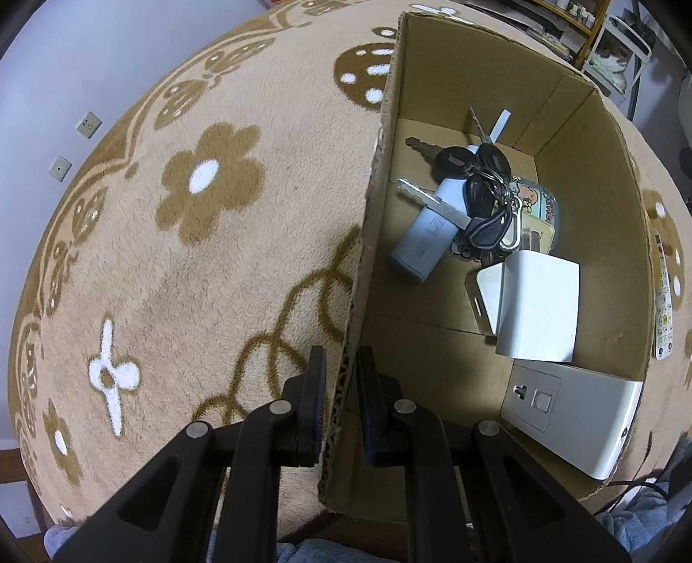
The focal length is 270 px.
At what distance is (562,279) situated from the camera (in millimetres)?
121

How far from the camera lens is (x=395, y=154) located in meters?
0.19

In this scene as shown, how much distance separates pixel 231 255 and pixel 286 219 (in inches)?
1.90

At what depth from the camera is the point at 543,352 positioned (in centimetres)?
12.0

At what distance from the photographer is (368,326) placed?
0.569 feet

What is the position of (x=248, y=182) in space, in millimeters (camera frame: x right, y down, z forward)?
(-78, -79, 198)

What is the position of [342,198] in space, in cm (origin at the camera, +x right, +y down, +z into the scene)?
(-0.3, -5.9, 19.0)

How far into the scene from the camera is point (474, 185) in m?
0.15

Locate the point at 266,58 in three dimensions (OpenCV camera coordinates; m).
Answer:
(-0.094, -0.268, 0.235)

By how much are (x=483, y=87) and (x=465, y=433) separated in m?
0.21

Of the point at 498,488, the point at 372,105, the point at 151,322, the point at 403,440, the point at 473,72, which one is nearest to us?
the point at 498,488

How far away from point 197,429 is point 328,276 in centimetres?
13.2

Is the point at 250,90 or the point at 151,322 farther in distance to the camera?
the point at 250,90

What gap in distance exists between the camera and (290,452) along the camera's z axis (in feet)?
0.21

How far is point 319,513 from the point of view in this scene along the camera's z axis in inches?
6.03

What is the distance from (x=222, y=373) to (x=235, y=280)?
0.07 m

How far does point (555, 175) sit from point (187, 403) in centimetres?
34.4

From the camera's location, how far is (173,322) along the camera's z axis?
182mm

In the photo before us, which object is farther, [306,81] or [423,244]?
[306,81]

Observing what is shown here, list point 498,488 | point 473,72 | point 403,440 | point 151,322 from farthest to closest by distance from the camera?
point 151,322, point 473,72, point 403,440, point 498,488

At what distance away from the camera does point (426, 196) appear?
15.4 centimetres

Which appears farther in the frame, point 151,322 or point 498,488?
point 151,322

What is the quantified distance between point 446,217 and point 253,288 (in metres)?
0.14
